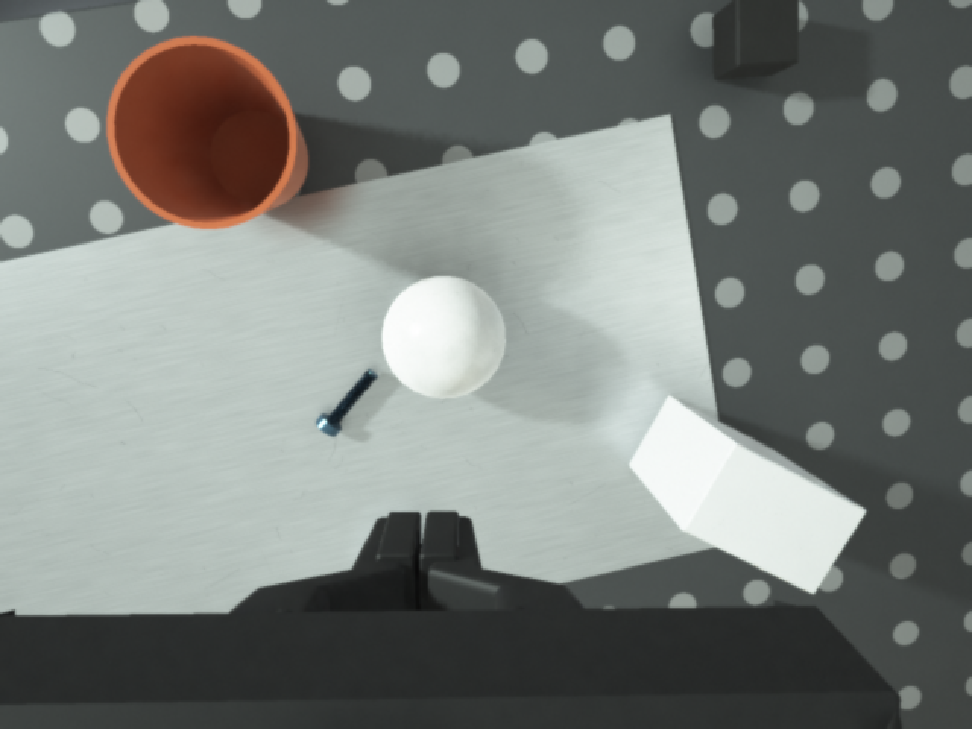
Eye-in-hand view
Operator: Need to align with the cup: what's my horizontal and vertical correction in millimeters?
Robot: Left by 130mm, up by 125mm.
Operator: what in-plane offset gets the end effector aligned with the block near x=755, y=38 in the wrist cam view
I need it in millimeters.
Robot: Right by 161mm, up by 172mm.
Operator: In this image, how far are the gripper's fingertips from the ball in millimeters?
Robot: 200mm.
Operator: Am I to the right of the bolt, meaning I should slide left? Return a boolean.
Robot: True
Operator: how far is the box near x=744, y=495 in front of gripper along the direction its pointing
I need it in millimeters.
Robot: 171mm.
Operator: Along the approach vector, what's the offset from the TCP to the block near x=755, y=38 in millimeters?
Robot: 239mm.
